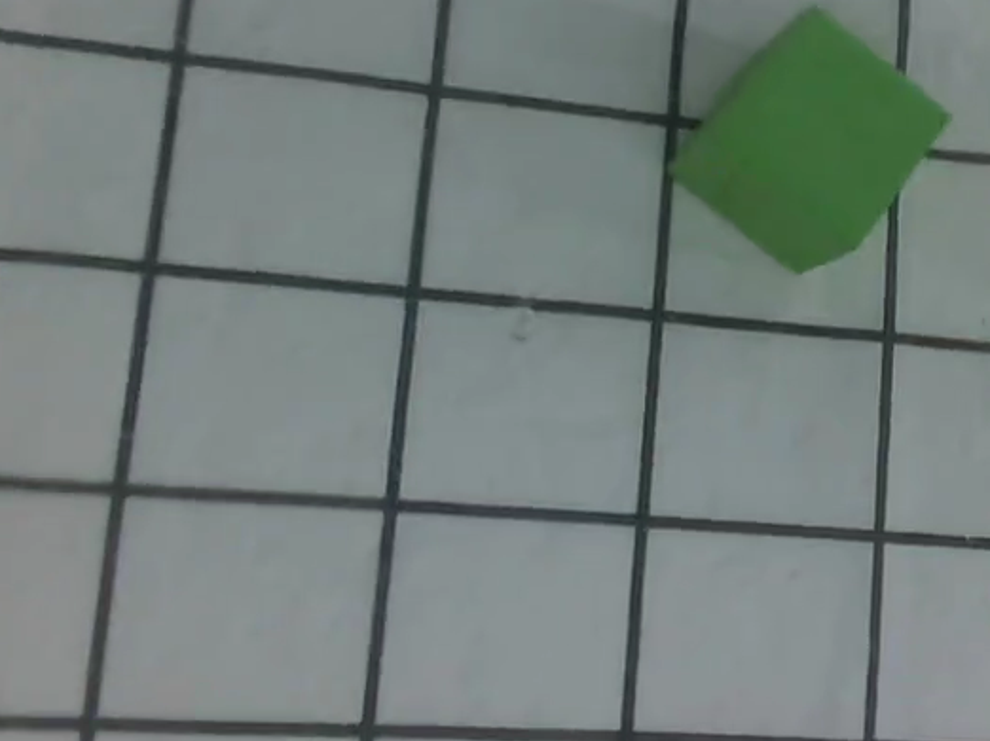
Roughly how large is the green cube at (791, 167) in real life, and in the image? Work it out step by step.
True size ≈ 4.2 cm
Edges: (742, 230), (879, 59)
Size in the image = √((879 - 742)² + (230 - 59)²) = 219 px
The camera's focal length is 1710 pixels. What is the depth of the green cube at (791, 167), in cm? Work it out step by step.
Distance = focal length · true size / size in the image = 1710 · 4.2 / 219 = 32.8 cm
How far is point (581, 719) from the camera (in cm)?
31.9
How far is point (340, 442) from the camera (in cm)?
31.8
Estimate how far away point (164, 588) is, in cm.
30.7
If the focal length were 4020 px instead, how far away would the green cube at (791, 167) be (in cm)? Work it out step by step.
Distance = focal length · true size / size in the image = 4020 · 4.2 / 219 = 77.1 cm
